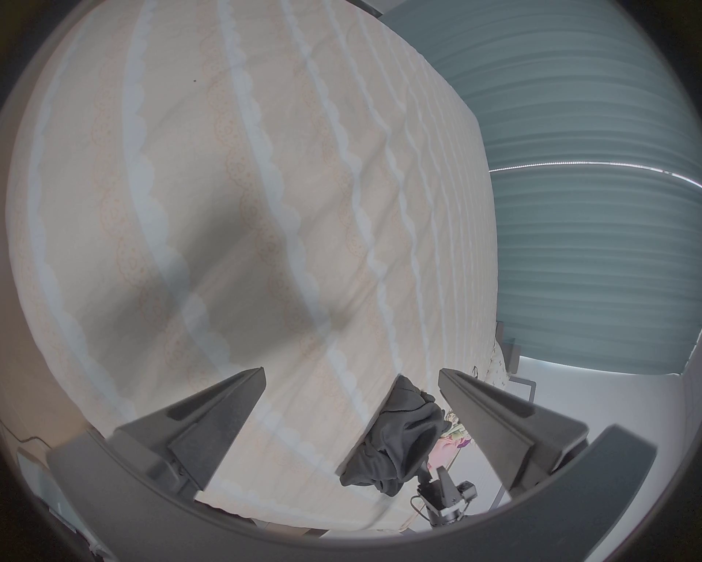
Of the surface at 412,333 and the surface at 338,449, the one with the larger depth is the surface at 412,333.
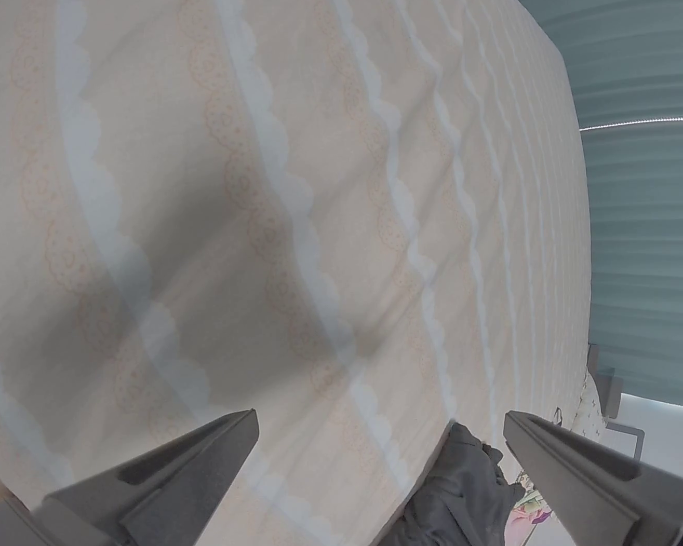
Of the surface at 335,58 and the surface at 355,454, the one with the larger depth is the surface at 355,454.
